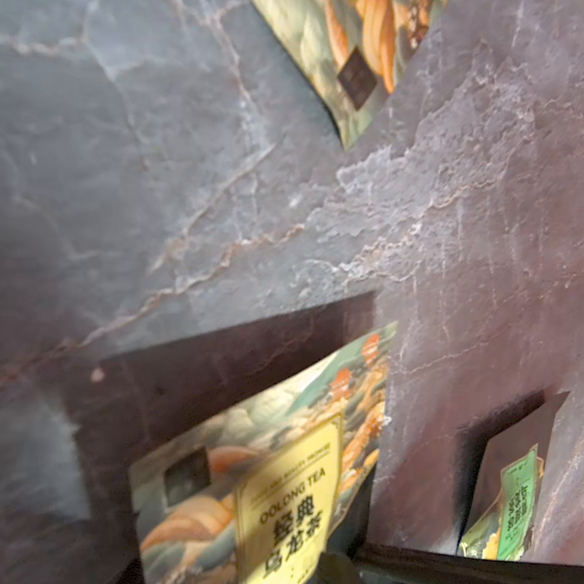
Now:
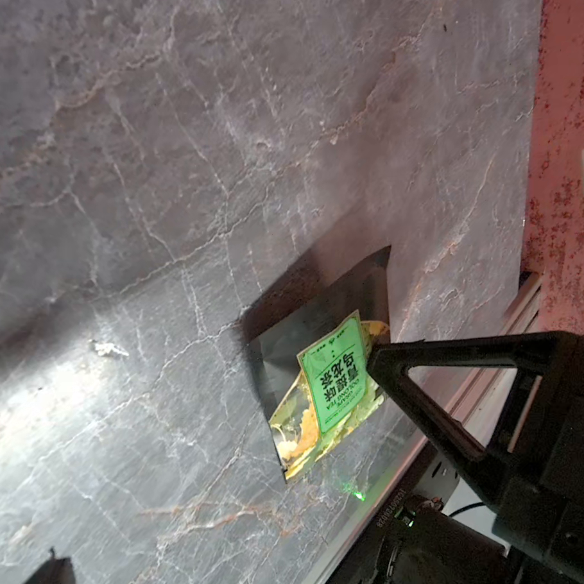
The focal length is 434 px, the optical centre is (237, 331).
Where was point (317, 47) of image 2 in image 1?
[579, 203]
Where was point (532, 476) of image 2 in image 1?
moved
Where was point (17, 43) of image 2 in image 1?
[428, 150]
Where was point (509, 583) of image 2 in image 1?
out of view
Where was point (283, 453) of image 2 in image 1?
hidden
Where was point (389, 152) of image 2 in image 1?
out of view
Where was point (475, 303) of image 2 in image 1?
out of view
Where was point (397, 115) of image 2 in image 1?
out of view
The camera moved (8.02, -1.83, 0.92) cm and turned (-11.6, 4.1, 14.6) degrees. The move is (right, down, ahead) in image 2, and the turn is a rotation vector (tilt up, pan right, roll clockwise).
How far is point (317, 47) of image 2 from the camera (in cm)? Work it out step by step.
Same point in image 1: (579, 203)
Lens distortion: small, but non-square pixels can throw off triangulation
Estimated depth ~ 16.8 cm
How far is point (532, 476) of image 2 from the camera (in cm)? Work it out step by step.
Same point in image 1: it moved, so can't triangulate
Estimated depth ~ 14.1 cm
